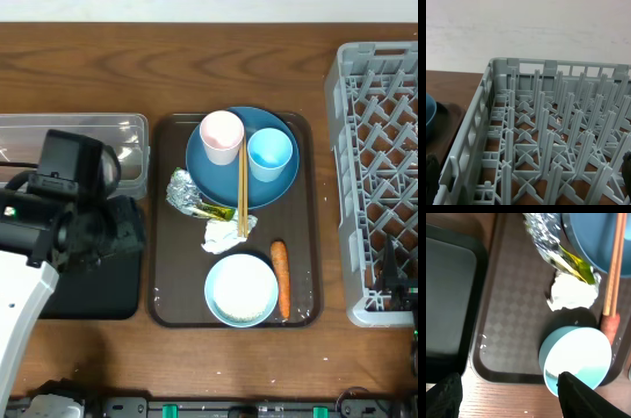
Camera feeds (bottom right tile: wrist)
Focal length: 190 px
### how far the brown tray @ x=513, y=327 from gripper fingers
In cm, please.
About 19.4 cm straight-line.

